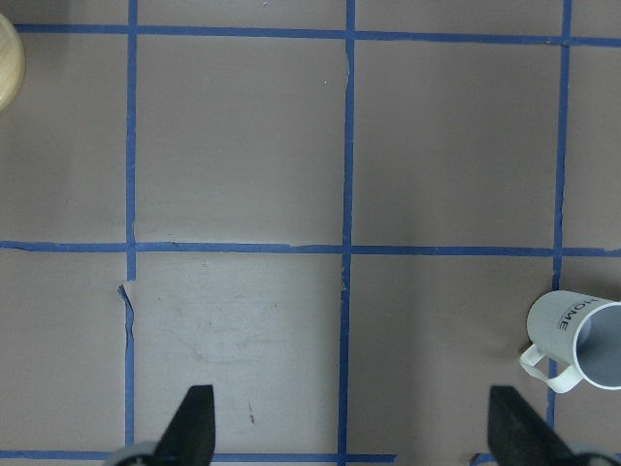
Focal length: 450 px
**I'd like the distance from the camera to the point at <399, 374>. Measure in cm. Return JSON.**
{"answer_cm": 51.3}

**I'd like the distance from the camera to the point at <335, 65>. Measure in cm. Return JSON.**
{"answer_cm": 50.0}

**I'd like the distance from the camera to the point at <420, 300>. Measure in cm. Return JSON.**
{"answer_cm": 51.1}

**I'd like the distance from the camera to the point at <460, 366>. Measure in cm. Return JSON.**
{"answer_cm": 51.5}

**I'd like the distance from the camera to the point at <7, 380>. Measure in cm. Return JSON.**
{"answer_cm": 50.3}

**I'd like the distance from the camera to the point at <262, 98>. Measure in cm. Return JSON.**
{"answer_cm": 50.0}

